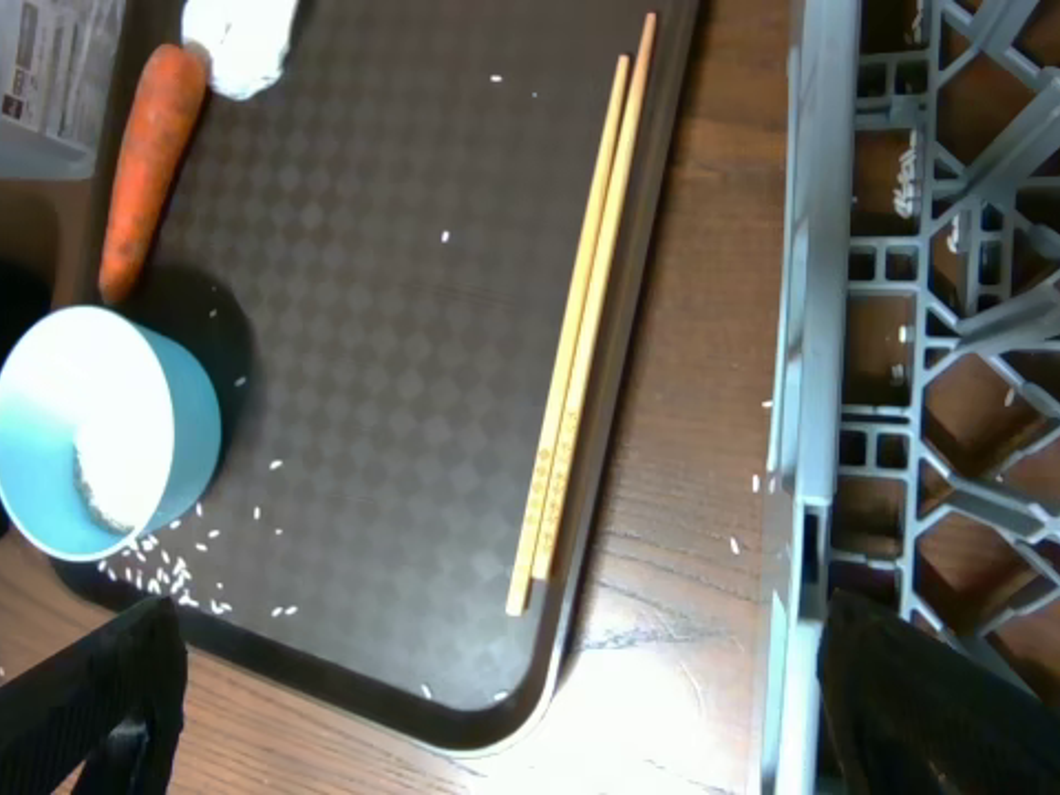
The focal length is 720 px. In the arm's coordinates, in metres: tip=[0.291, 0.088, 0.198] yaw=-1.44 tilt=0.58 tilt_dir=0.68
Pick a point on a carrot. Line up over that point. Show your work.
Carrot: pixel (168, 100)
Spot straight below the gripper: (678, 509)
Offset right in the picture ≈ -0.243 m
Offset up in the picture ≈ 0.195 m
Picture right, in the arm's axes = (cos(yaw), sin(yaw)) = (cos(-1.44), sin(-1.44)) = (0.130, -0.991)
Picture up, in the arm's axes = (-sin(yaw), cos(yaw)) = (0.991, 0.130)
Move = offset right × picture right + offset up × picture up = -0.243 × (0.130, -0.991) + 0.195 × (0.991, 0.130) = (0.162, 0.266) m
Goal = tip + move = (0.291, 0.088) + (0.162, 0.266) = (0.453, 0.354) m
Length of the move = √(0.162² + 0.266²) = 0.311 m
Already lined up (within 0.02 m)? 0.311 ≥ 0.02, so no
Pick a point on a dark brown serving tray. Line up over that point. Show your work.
Dark brown serving tray: pixel (361, 268)
Spot straight below the gripper: (678, 509)
Offset right in the picture ≈ -0.145 m
Offset up in the picture ≈ 0.108 m
Picture right, in the arm's axes = (cos(yaw), sin(yaw)) = (cos(-1.44), sin(-1.44)) = (0.130, -0.991)
Picture up, in the arm's axes = (-sin(yaw), cos(yaw)) = (0.991, 0.130)
Move = offset right × picture right + offset up × picture up = -0.145 × (0.130, -0.991) + 0.108 × (0.991, 0.130) = (0.088, 0.158) m
Goal = tip + move = (0.291, 0.088) + (0.088, 0.158) = (0.379, 0.246) m
Length of the move = √(0.088² + 0.158²) = 0.181 m
Already lined up (within 0.02 m)? 0.181 ≥ 0.02, so no
